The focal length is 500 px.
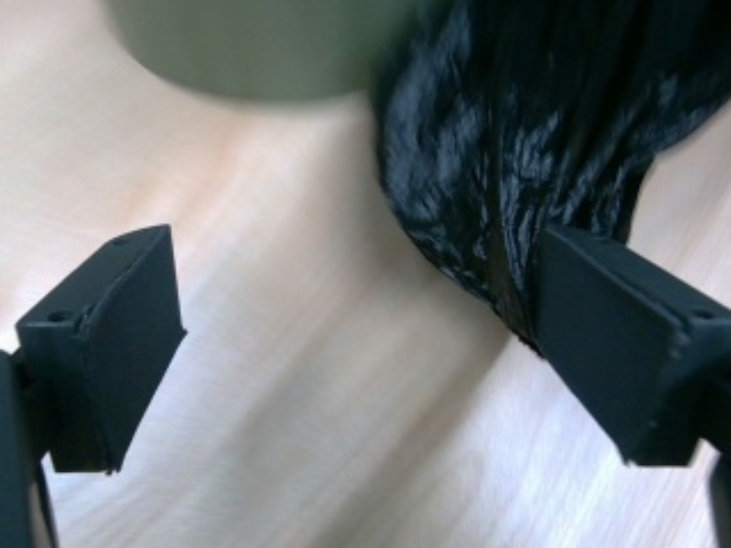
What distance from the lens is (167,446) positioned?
4.96 inches

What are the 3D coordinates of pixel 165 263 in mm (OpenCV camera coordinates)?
(-40, -2, 96)

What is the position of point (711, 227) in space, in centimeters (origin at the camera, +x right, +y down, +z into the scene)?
(12.5, -1.7, 19.0)

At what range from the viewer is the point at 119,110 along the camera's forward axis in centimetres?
18.9

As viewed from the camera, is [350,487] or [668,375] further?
[350,487]

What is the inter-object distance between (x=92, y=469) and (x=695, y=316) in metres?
0.091

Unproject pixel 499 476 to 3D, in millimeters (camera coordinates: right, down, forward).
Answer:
(35, 53, 133)

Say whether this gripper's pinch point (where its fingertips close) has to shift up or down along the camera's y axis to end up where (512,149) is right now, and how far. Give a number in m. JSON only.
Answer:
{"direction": "up", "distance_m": 0.025}

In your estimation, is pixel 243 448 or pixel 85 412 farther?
pixel 243 448

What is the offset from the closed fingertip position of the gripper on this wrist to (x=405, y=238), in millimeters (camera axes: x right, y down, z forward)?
(18, -7, 63)

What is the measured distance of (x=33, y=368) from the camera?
0.067 meters

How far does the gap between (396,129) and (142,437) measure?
10.4 centimetres

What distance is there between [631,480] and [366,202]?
0.114 meters

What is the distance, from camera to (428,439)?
0.135 m

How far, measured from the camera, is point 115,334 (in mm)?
76

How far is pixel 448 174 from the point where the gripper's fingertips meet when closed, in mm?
34

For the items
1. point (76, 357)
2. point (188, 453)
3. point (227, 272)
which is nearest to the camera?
point (76, 357)

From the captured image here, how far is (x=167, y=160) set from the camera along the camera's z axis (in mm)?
177

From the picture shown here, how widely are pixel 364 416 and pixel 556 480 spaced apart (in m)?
0.053

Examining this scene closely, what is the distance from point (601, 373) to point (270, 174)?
0.130m

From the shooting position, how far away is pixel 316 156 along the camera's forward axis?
0.186m

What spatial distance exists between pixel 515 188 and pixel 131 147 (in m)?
0.140

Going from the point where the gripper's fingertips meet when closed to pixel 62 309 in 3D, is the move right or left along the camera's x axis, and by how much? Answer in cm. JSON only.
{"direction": "left", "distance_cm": 4.0}

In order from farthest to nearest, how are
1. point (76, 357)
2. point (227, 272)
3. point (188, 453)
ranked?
point (227, 272) > point (188, 453) > point (76, 357)

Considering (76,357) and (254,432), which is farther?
(254,432)

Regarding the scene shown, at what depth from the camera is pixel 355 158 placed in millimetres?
187

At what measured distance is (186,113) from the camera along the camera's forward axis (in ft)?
0.630
